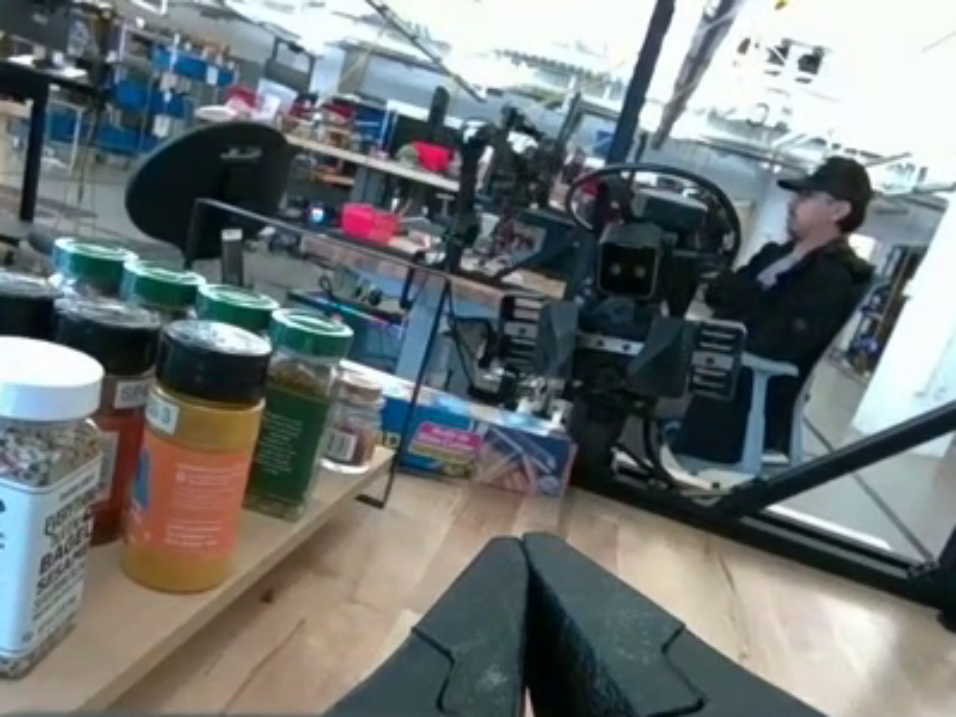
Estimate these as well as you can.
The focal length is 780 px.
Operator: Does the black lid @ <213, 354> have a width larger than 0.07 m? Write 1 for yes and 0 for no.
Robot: 0
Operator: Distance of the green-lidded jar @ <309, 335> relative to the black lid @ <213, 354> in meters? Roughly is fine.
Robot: 0.11 m
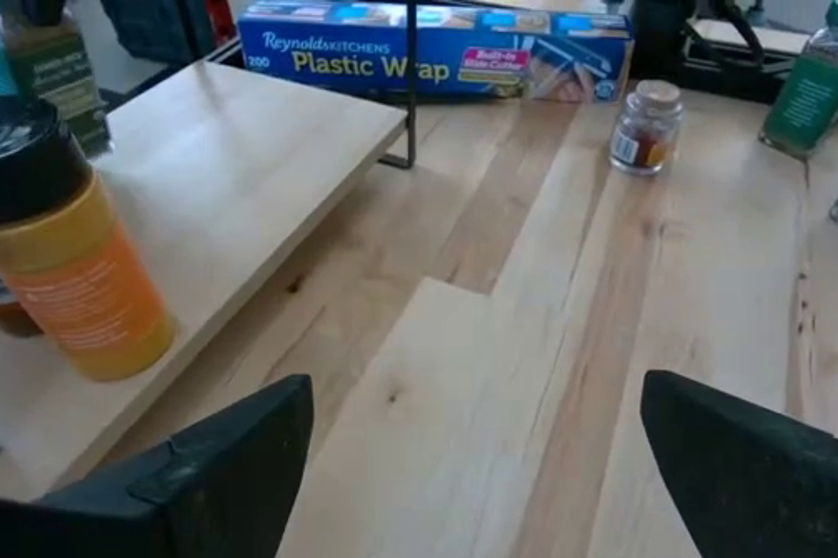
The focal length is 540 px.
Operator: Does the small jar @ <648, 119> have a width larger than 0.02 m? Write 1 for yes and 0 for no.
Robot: 1
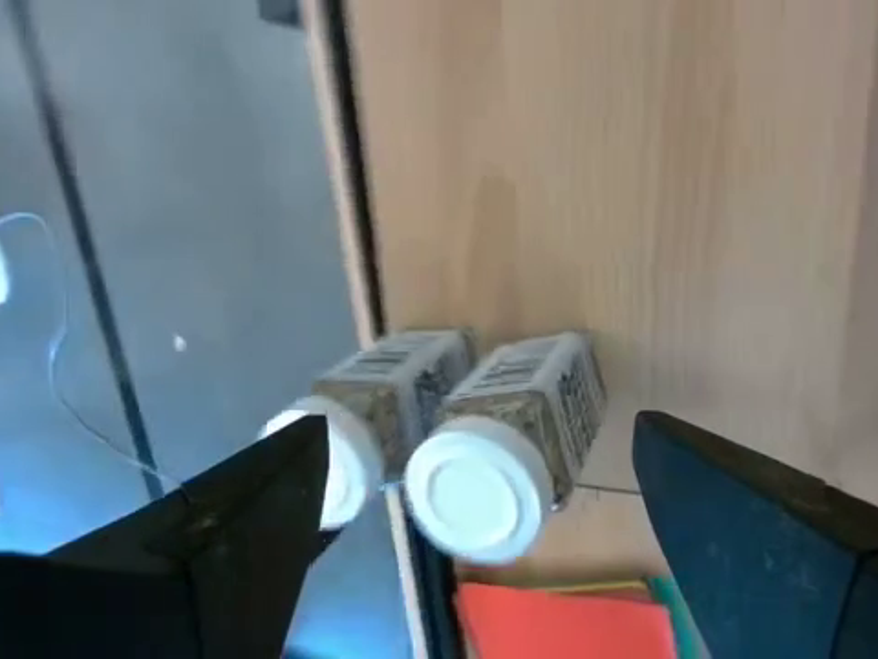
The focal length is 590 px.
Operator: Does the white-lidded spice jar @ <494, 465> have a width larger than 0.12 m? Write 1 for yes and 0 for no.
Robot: 0
